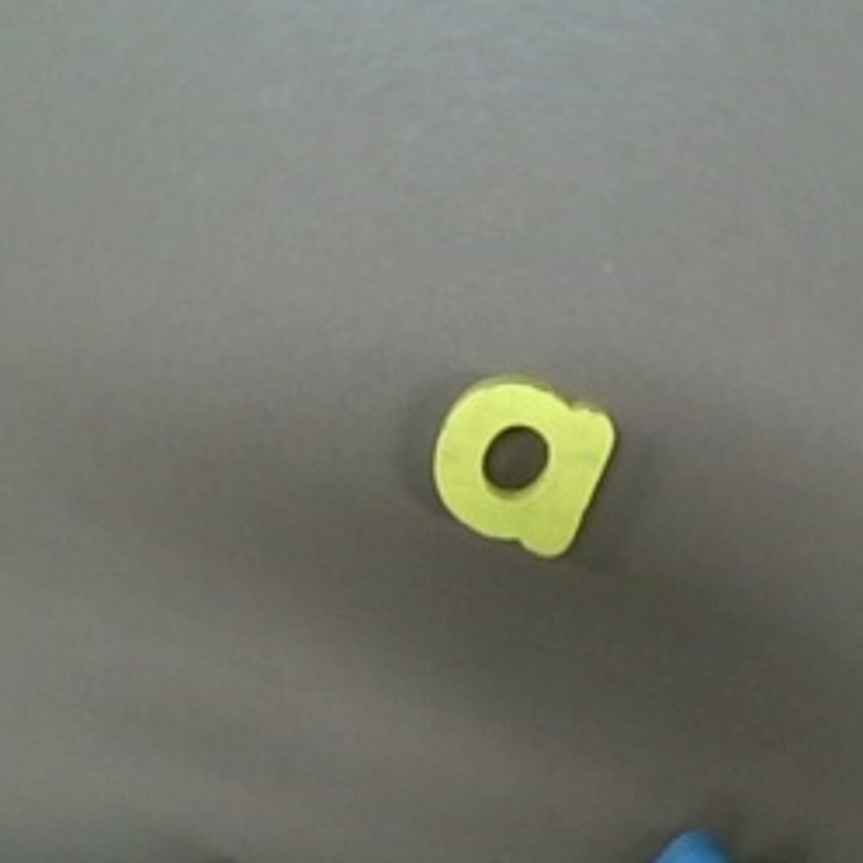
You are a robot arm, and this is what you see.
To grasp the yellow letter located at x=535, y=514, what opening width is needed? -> roughly 26 millimetres
